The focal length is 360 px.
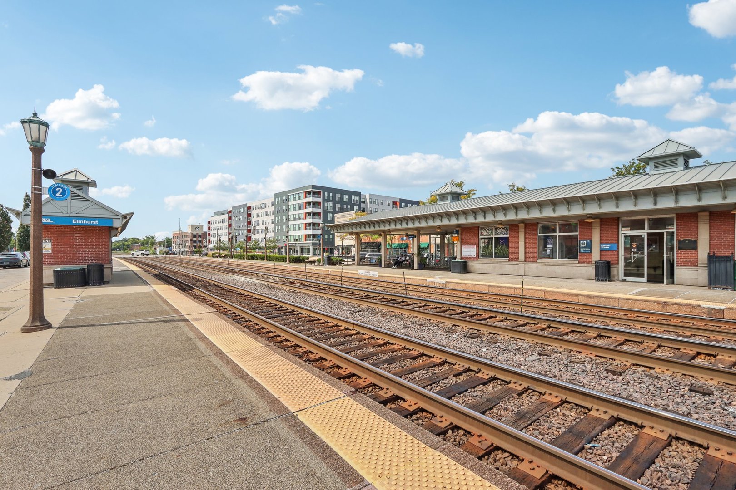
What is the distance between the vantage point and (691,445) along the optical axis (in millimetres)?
3498

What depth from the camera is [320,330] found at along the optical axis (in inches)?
328

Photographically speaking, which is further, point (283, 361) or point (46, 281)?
point (46, 281)

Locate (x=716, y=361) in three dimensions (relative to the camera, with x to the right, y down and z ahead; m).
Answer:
(5.89, 1.97, 6.12)

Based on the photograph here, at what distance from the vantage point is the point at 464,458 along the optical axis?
310 centimetres

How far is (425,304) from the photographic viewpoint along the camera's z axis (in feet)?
39.7

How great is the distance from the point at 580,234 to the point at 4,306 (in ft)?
82.7

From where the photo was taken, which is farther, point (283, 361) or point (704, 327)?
point (704, 327)

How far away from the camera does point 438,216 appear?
26.1 meters

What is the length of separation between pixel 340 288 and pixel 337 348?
1009 centimetres

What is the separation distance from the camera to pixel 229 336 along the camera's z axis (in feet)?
24.7

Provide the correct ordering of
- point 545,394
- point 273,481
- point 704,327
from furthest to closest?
point 704,327 > point 545,394 > point 273,481

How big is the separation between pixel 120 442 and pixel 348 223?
31.6 metres

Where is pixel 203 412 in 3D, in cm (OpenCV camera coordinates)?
(-186, 190, 409)

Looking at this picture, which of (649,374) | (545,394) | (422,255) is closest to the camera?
(545,394)

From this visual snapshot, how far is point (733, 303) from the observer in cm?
1062

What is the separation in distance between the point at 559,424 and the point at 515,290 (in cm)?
1222

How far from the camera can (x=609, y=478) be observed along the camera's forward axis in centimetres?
269

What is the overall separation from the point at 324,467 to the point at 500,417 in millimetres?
2146

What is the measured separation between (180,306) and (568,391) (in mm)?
11306

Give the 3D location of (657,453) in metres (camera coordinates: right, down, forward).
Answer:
(2.66, 1.92, 3.33)

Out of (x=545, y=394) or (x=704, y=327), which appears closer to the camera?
(x=545, y=394)

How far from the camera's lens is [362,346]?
22.4 ft
